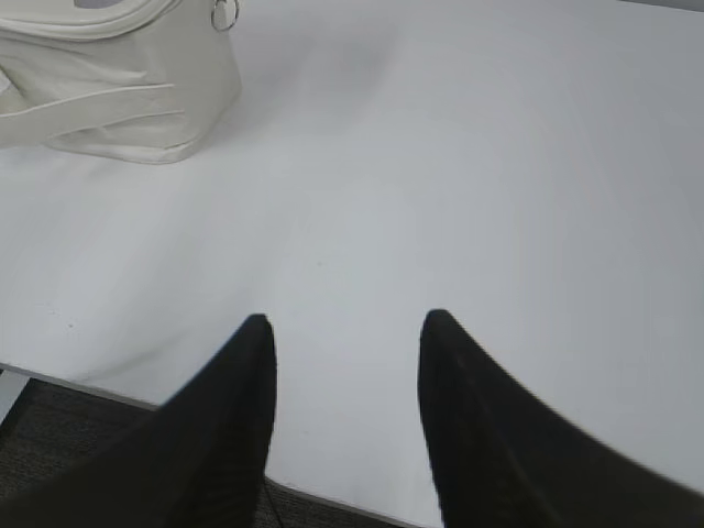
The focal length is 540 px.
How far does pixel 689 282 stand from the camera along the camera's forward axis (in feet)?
1.41

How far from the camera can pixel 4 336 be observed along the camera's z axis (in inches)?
17.05

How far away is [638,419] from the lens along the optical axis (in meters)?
0.36

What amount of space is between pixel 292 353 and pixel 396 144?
0.25 m

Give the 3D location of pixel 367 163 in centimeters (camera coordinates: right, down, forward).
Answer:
(1.3, -8.0, 53.5)

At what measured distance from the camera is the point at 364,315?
1.400 feet

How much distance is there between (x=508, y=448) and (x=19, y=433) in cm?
141.9

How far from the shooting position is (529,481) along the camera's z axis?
0.204 ft

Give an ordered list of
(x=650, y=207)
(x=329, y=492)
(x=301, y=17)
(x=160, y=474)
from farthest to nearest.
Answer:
1. (x=301, y=17)
2. (x=650, y=207)
3. (x=329, y=492)
4. (x=160, y=474)

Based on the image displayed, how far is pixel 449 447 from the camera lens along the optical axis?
9.5 cm

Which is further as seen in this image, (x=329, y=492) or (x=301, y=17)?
(x=301, y=17)

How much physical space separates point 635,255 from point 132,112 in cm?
44.6

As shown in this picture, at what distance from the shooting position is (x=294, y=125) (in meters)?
0.58

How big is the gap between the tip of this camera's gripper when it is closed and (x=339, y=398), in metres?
0.28

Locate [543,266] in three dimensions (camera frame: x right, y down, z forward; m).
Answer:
(0.156, 0.019, 0.446)

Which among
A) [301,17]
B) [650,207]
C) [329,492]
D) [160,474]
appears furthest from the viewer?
[301,17]

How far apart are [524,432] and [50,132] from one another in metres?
0.54

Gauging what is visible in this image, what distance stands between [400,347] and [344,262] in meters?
0.09

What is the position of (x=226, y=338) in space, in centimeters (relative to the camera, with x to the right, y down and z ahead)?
(-10.0, 7.3, 41.9)

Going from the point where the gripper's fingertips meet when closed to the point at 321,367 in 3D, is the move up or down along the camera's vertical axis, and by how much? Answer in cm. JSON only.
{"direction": "down", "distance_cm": 6.7}

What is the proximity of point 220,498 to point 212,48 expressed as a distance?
490 mm

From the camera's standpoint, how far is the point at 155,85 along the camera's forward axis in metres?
0.46

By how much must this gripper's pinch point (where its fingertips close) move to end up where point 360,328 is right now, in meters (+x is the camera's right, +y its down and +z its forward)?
(0.006, 0.040, 0.298)

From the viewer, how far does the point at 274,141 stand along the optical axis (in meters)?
0.56

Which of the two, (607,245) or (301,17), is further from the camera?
(301,17)

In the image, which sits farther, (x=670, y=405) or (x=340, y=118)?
(x=340, y=118)

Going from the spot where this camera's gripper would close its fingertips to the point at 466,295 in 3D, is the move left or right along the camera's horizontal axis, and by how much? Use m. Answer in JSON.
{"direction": "right", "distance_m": 0.091}
